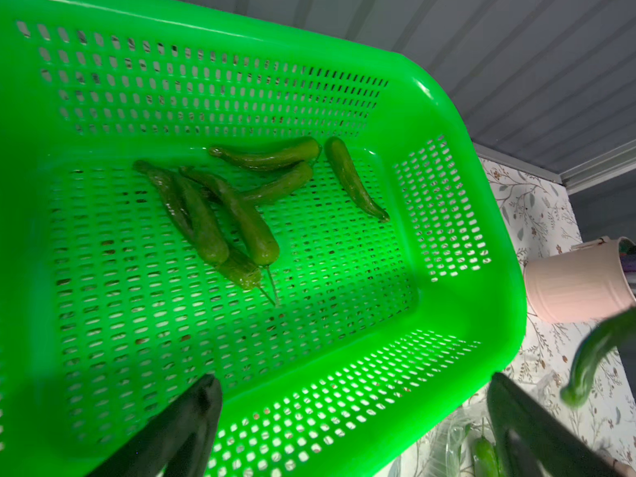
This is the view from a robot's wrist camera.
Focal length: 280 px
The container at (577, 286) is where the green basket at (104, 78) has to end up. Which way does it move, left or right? right
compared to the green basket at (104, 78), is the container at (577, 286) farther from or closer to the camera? farther
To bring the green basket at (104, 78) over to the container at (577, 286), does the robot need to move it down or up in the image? down
